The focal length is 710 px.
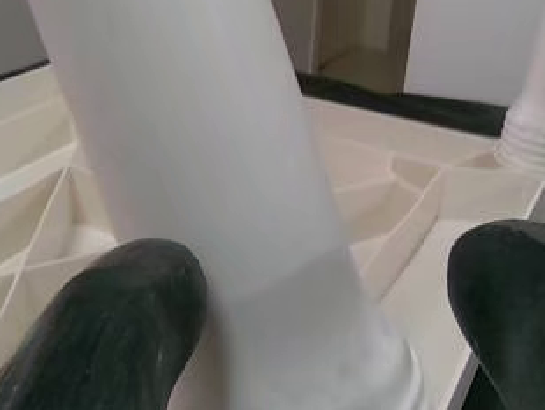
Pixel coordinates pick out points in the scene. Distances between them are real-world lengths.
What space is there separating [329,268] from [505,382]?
0.106ft

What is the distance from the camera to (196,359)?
4.19 inches

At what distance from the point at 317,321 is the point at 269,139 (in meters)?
0.028

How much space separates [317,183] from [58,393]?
58 mm

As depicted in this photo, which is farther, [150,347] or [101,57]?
[101,57]

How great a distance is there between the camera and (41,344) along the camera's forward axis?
0.068 m

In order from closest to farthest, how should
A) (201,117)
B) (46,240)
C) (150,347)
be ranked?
(150,347)
(201,117)
(46,240)

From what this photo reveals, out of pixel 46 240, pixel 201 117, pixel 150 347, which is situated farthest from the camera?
pixel 46 240

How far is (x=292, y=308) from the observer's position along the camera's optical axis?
106 mm

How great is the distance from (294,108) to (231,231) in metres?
0.022

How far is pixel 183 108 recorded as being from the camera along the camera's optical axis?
0.102 meters

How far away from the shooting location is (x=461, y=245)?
3.78 inches

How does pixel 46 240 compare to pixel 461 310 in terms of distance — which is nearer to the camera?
pixel 461 310

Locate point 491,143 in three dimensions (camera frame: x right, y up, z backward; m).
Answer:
(0.122, 0.034, -0.394)

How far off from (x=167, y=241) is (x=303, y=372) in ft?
0.092

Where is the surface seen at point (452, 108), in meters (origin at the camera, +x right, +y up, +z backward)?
(0.124, 0.066, -0.486)

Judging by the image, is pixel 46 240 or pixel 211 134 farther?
pixel 46 240

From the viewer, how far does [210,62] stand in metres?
0.103

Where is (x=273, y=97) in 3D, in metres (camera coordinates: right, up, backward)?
(0.000, 0.016, -0.106)

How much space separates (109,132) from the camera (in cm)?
10.5

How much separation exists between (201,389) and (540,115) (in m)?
0.318

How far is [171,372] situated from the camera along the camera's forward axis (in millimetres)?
84

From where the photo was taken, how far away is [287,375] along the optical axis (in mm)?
105
